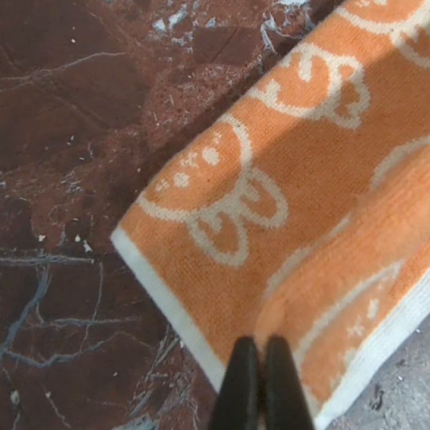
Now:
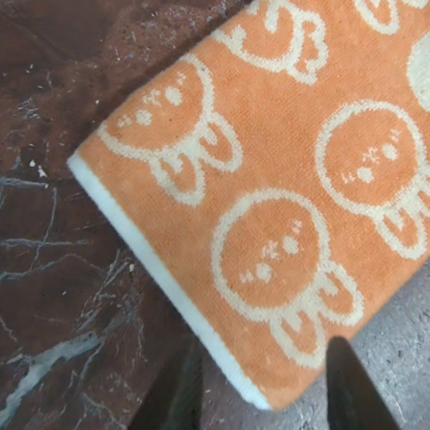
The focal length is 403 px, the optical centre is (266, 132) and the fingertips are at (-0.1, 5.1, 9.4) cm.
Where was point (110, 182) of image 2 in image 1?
[147, 247]
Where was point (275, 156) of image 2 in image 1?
[323, 206]
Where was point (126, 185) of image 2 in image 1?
[163, 249]
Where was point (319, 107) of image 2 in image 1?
[366, 151]
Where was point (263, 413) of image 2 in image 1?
out of view
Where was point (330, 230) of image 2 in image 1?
[384, 285]
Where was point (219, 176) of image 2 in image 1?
[263, 233]
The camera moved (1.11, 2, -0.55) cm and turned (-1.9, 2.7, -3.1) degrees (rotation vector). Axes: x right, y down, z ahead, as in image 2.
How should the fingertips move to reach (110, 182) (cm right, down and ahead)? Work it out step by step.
In image 1: (147, 247)
Lens distortion: small, but non-square pixels can throw off triangulation
Depth ≈ 15.5 cm
Right of the camera = (x − centre x) × depth / focal length = (110 − 266) × 15.5 / 403 = -6.0 cm
Down from the camera = (y − centre y) × depth / focal length = (182 − 132) × 15.5 / 403 = 1.9 cm
Offset = (right, down, depth) − fingertips = (-6.0, 1.9, 15.5) − (-0.1, 5.1, 9.4) = (-5.9, -3.2, 6.1) cm
Between the fingers? no
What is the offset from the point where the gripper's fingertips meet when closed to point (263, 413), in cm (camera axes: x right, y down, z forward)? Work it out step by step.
In image 1: out of view, so can't triangulate
Depth ≈ 16.8 cm
Right of the camera ≈ -0.1 cm
Down from the camera ≈ 11.0 cm
Offset = (right, down, depth) − fingertips = (-0.1, 11.0, 16.8) − (-0.1, 5.1, 9.4) = (0.0, 5.9, 7.4) cm
Between the fingers? no
